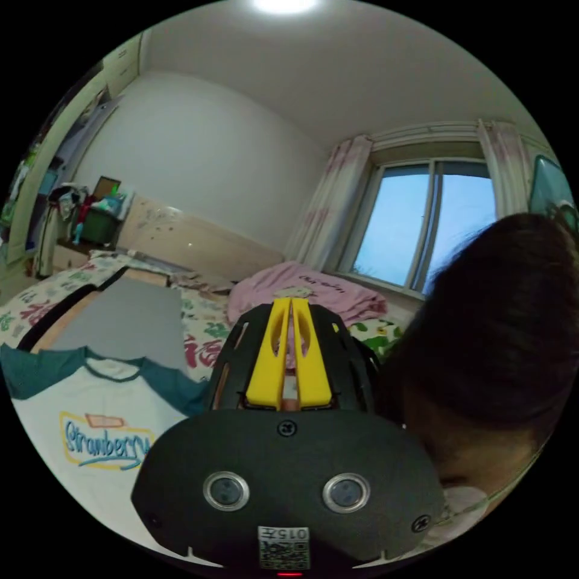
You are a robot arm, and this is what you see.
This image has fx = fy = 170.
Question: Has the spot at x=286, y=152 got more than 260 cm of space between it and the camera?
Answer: no

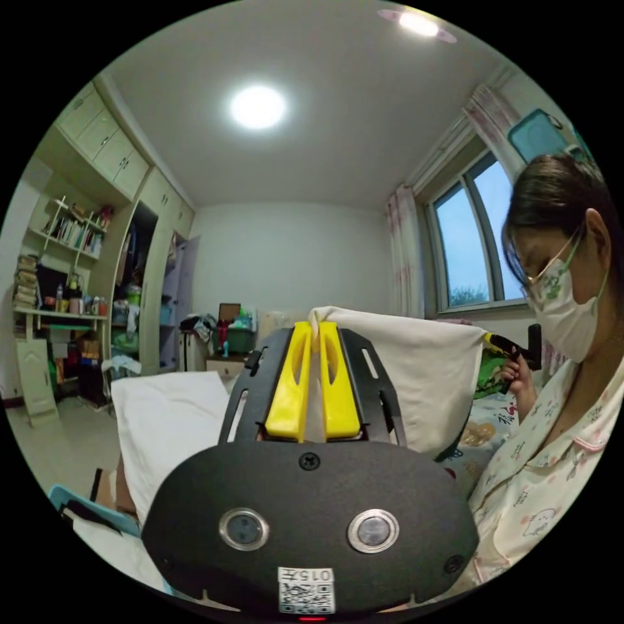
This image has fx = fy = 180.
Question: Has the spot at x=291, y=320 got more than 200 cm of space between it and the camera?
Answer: yes

